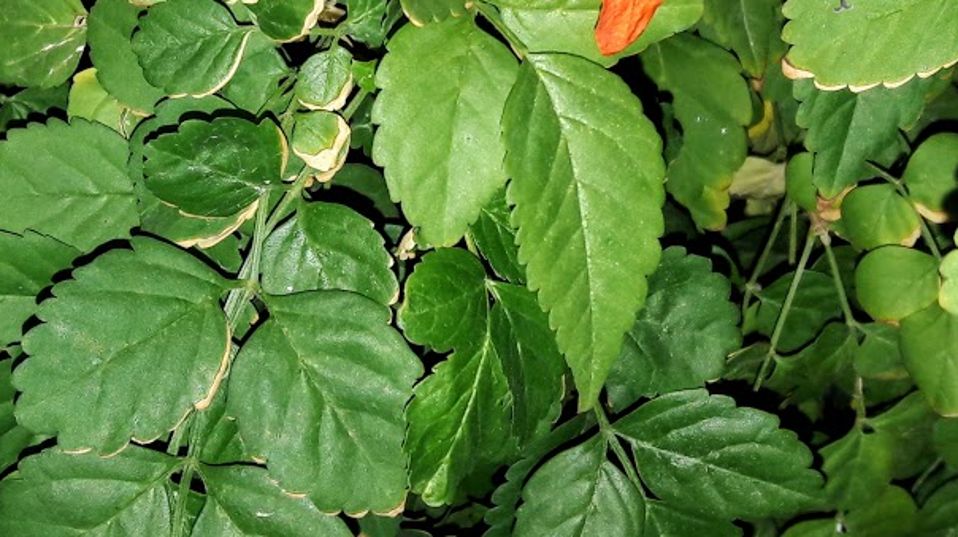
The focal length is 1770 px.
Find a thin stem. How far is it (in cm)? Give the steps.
Position in the image: (784, 312)
Opposite edges: (755, 388), (811, 238)
Span in pixels = sqrt((811 - 755)^2 + (388 - 238)^2) = 160 px
Real span: about 2.8 cm
Depth = focal length * real span / span in pixels = 1770 * 2.8 / 160 = 31.0 cm
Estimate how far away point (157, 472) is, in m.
0.24
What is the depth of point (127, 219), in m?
0.26
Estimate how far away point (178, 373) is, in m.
0.23
